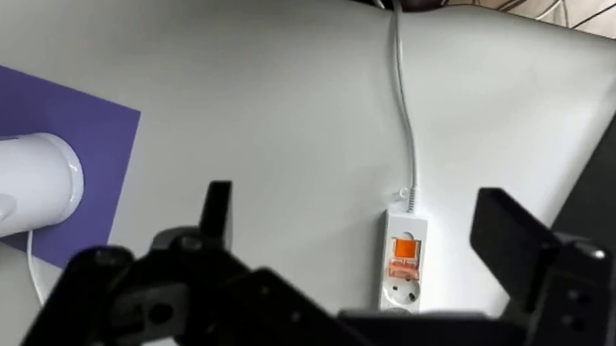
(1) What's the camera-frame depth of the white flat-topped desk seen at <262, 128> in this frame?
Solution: 63.5 cm
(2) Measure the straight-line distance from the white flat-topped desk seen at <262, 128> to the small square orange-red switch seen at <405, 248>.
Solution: 22.8 cm
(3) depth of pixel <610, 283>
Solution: 10.9 cm
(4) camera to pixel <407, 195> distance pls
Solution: 61.4 cm
